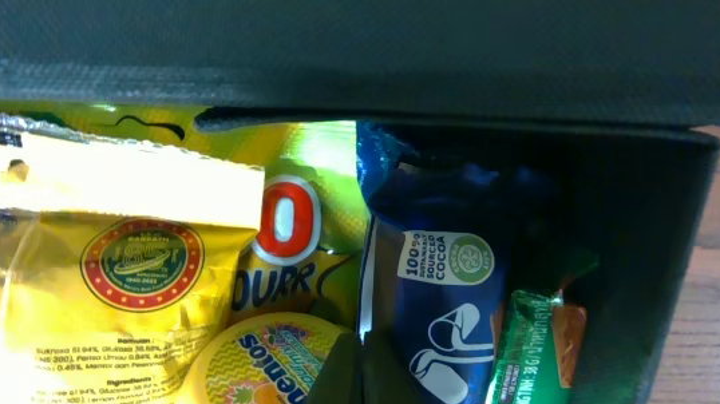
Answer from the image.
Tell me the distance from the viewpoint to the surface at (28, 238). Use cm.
I'd estimate 10.8 cm.
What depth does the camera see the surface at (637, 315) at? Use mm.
75 mm from the camera.
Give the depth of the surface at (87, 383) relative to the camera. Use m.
That's 0.107 m.
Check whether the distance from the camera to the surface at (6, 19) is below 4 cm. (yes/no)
No.
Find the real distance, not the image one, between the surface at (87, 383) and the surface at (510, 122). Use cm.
Looks like 11.5 cm.
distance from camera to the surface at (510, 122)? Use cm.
Close to 6.4 cm.
